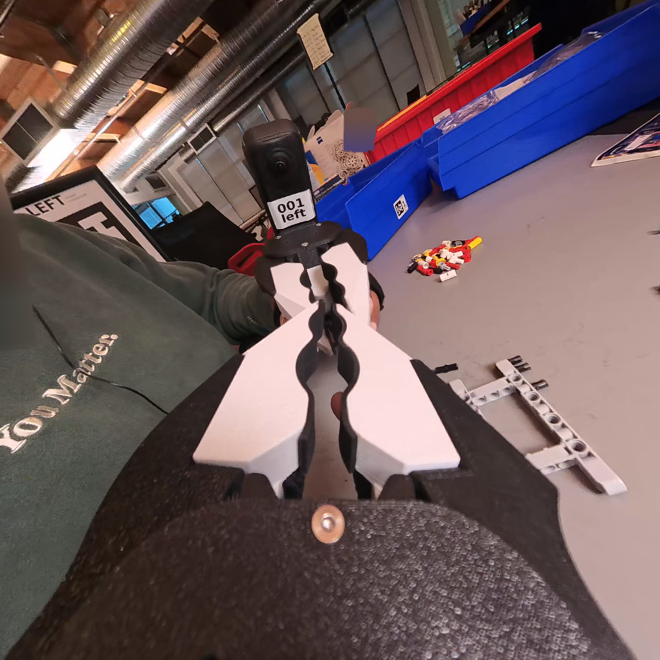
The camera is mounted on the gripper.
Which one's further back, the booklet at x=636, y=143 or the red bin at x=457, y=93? red bin
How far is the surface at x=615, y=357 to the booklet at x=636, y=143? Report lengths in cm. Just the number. 32
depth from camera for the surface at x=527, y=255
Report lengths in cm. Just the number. 27
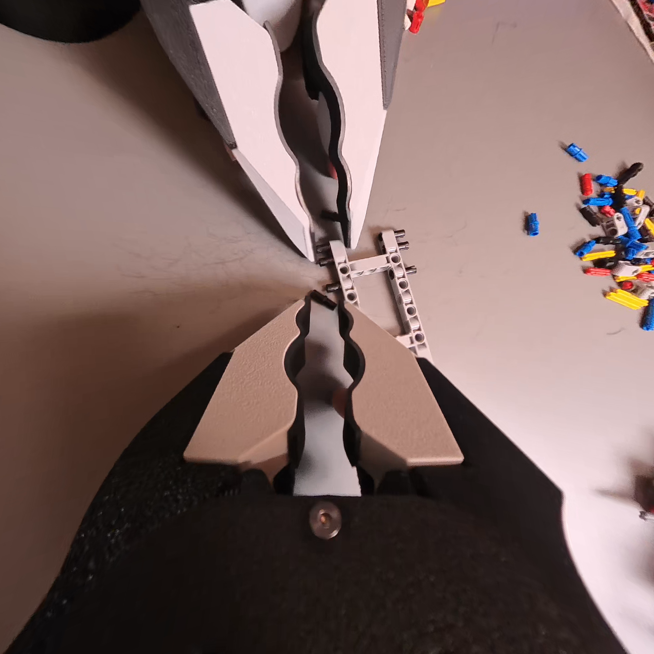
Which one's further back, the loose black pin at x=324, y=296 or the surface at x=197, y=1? loose black pin at x=324, y=296
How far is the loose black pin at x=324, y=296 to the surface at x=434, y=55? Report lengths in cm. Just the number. 20
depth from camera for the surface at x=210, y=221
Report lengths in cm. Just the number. 16
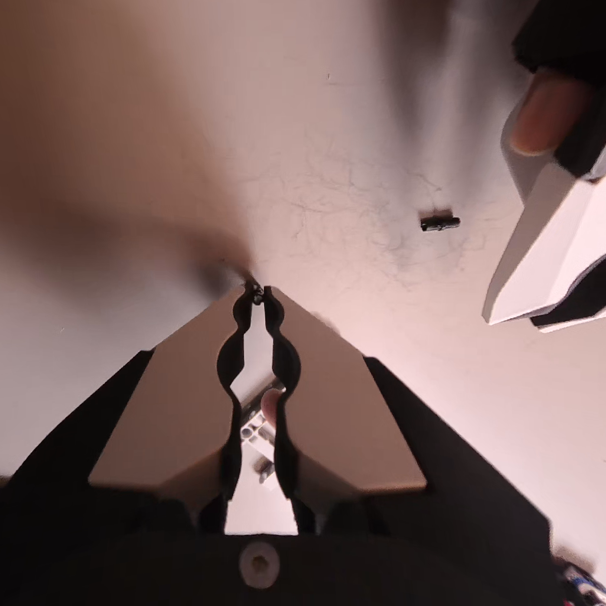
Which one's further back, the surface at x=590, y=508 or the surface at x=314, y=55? surface at x=590, y=508
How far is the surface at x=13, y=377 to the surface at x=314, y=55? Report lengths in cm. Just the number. 19
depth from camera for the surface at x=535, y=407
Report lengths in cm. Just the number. 22
